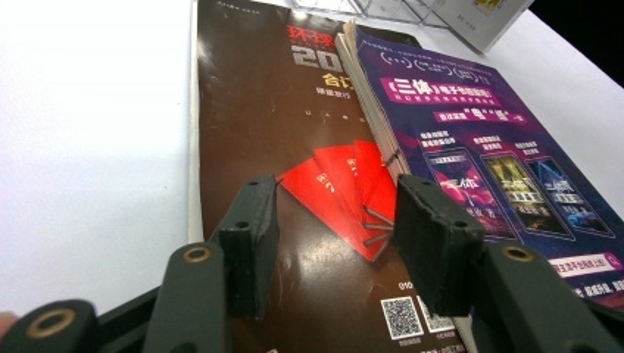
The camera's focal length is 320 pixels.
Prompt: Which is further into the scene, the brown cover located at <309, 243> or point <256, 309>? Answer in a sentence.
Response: The brown cover located at <309, 243> is further away.

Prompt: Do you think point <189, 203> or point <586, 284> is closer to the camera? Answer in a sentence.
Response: Point <189, 203> sits closer.

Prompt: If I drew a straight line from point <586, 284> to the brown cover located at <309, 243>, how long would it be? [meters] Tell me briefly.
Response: About 0.160 m.

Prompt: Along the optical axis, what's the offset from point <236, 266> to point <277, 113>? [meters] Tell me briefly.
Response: Around 0.118 m deeper.

